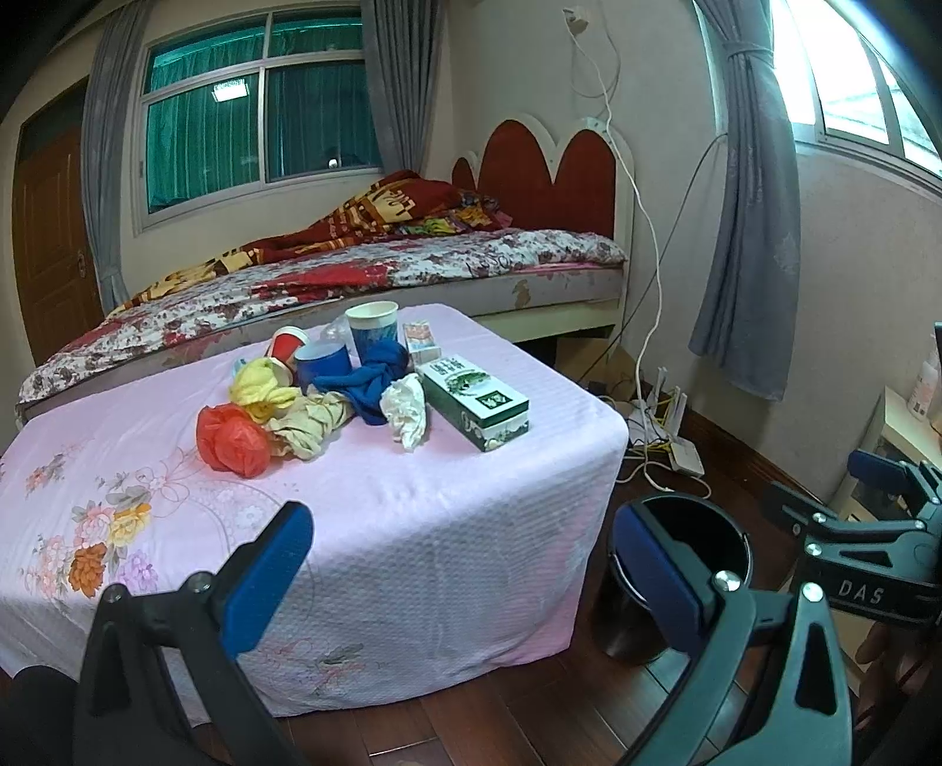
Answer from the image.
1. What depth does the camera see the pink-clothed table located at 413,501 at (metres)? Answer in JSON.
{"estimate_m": 0.275}
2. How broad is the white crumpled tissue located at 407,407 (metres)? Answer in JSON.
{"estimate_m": 0.041}
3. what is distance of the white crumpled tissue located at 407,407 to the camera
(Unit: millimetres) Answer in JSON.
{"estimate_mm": 330}
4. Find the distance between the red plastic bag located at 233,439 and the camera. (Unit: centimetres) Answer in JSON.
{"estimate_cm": 27.9}
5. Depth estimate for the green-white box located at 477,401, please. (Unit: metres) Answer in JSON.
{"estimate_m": 0.326}
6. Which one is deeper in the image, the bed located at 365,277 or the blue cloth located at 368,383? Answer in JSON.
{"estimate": "bed"}
